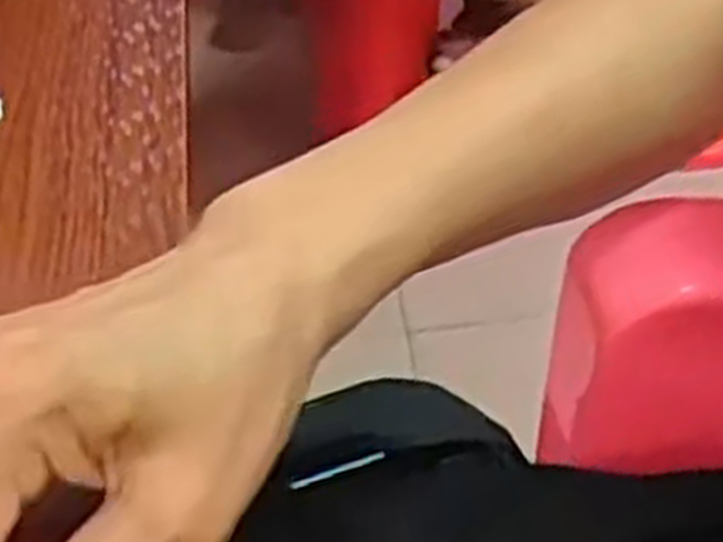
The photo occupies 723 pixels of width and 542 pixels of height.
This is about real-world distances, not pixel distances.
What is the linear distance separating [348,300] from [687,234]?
17.0cm

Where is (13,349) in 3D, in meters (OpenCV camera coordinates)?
(-0.076, 0.017, 0.270)

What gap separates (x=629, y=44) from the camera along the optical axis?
0.380 metres

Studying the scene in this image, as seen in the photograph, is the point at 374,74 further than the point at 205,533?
Yes

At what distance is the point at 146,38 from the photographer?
48.0 centimetres

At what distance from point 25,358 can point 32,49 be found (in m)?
0.240

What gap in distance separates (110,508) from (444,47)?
2.644 feet

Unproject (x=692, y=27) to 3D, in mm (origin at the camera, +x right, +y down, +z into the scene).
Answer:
(101, -74, 382)

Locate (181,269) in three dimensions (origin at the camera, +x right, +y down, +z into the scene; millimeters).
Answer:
(-44, 0, 305)

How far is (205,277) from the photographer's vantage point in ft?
0.992

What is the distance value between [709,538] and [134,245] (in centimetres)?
23.0

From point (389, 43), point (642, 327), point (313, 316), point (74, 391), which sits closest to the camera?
point (74, 391)

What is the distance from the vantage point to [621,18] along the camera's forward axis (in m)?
0.386

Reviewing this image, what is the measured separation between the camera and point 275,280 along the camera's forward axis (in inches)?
11.95

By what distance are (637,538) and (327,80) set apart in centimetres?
82.0

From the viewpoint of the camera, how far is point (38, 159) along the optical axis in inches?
17.22

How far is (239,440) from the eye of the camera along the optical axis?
0.285m

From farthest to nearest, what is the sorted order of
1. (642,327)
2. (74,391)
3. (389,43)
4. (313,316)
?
(389,43)
(642,327)
(313,316)
(74,391)

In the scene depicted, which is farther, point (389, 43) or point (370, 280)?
point (389, 43)

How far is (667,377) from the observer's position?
1.454 ft

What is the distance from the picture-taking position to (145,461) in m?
0.279

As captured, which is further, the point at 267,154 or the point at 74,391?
the point at 267,154
